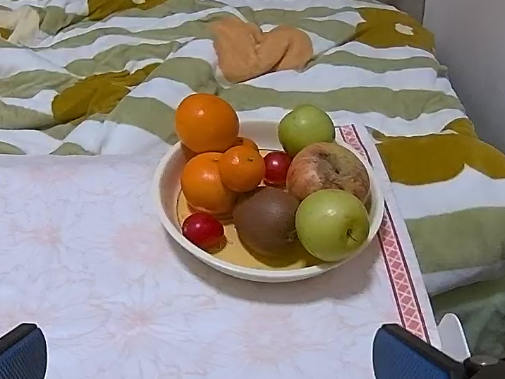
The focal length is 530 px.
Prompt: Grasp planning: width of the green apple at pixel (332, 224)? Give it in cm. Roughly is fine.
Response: 5cm.

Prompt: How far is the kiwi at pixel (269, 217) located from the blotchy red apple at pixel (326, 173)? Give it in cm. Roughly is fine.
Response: 6cm.

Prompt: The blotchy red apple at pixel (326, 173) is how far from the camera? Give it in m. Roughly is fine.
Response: 0.42m.

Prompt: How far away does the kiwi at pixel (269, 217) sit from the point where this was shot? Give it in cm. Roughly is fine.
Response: 41cm.

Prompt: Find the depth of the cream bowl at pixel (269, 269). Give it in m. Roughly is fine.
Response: 0.43m.

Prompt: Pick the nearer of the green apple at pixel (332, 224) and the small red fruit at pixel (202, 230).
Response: The green apple.

